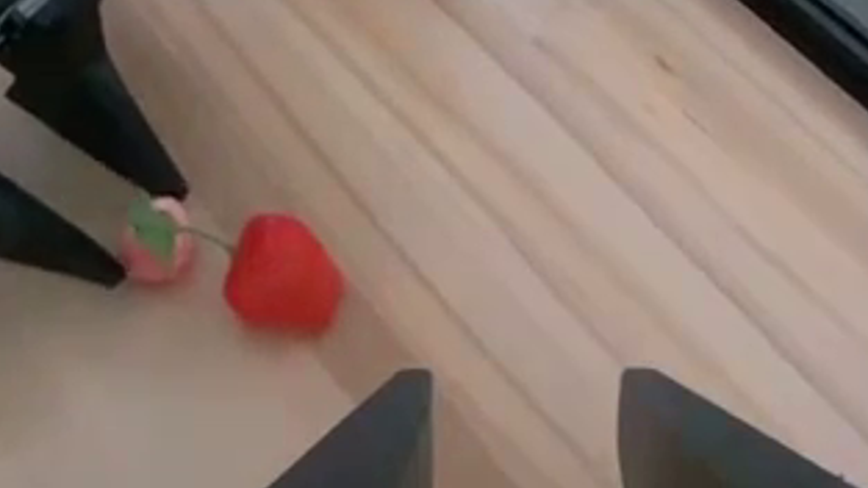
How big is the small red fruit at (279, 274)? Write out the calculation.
True size ≈ 3.8 cm
Endpoints: (231, 258), (339, 294)
Apparent size = sqrt((339 - 231)^2 + (294 - 258)^2) = 114 px
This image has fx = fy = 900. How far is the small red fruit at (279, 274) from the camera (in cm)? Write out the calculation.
Distance = focal length * true size / apparent size = 900 * 3.8 / 114 = 30.0 cm
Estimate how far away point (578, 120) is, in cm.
38.9
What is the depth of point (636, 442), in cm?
9.7
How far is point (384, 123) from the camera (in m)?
0.375
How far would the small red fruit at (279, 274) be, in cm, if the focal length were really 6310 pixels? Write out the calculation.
Distance = focal length * true size / apparent size = 6310 * 3.8 / 114 = 210.3 cm
